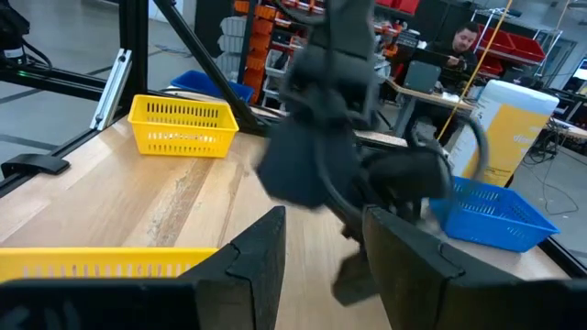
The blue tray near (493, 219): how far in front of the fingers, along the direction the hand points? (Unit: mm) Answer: Around 259 millimeters forward.
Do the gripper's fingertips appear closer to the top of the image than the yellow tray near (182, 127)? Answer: No.
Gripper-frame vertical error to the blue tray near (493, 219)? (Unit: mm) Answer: The up/down move of the end effector in its own frame that lines it up with the blue tray near (493, 219) is 155 millimeters down.
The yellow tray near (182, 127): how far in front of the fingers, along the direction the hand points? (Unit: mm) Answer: Around 323 millimeters forward.
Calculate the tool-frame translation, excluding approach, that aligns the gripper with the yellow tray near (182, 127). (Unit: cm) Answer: You'd move 17.5 centimeters to the left and 4.2 centimeters down.
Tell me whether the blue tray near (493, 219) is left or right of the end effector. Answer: Hmm, right.
